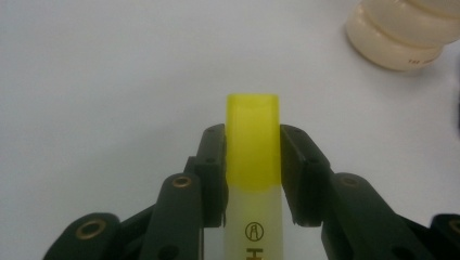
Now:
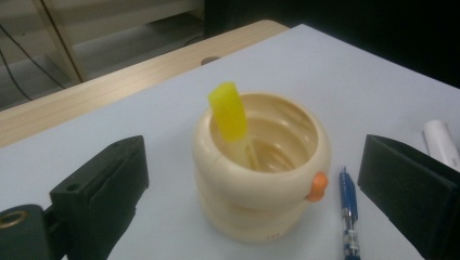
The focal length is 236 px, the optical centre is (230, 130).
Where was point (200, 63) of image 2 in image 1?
out of view
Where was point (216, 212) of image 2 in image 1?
[377, 27]
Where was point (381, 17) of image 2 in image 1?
out of view
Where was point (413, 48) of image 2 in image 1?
out of view
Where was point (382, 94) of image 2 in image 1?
out of view
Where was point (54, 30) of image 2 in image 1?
out of view
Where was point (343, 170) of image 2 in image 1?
out of view
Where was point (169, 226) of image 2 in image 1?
[320, 43]
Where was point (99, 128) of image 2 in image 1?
out of view
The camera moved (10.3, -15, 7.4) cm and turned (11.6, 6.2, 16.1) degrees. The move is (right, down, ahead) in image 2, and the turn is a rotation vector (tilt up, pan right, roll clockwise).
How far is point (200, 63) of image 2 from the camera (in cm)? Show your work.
In image 1: out of view, so can't triangulate
Depth by eye ≈ 44.2 cm
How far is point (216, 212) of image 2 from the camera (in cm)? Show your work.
In image 1: (377, 27)
Lens distortion: small
With the camera's turn undone = (377, 27) rotated by (-11.6, -6.2, -16.1) degrees = (311, 55)
Disparity in y = 55 - 212 = -157 px
Pixels from centre = 55 - 130 = -75 px
Depth = (focal length · move down - pixels from centre · move ahead) / disparity = (236 · (-15) - (-75) · 7.4) / (-157) = (-3540 - (-555)) / (-157) = -2985 / (-157) = 19.0 cm
